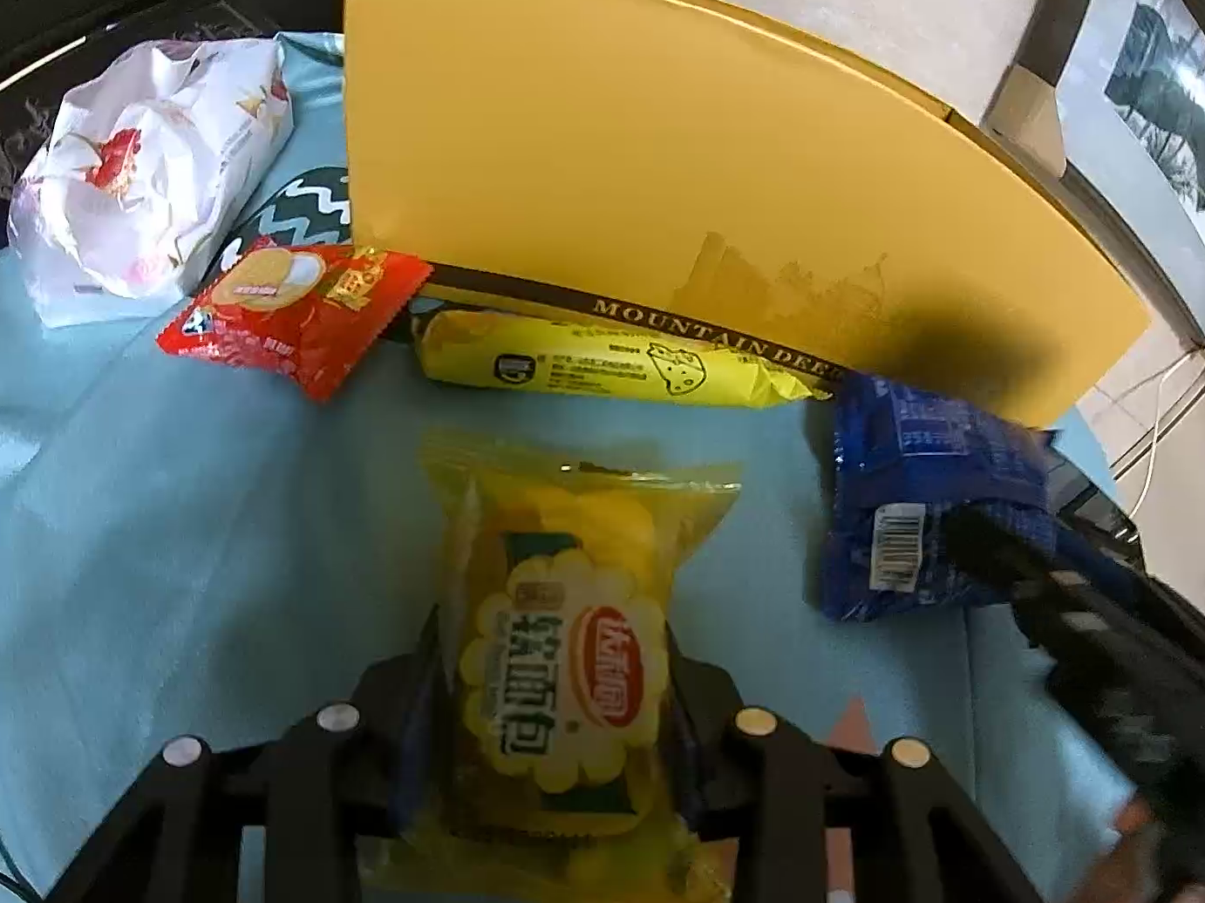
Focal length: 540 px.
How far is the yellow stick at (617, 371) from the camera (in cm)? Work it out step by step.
Actual size: about 2.1 cm
Endpoints: (615, 397), (621, 327)
Apparent size = sqrt((621 - 615)^2 + (397 - 327)^2) = 70 px
Distance from the camera = focal length * actual size / apparent size = 540 * 2.1 / 70 = 16.2 cm
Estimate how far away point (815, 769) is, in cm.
6.1
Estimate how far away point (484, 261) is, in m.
0.165
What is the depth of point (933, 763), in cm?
5.7
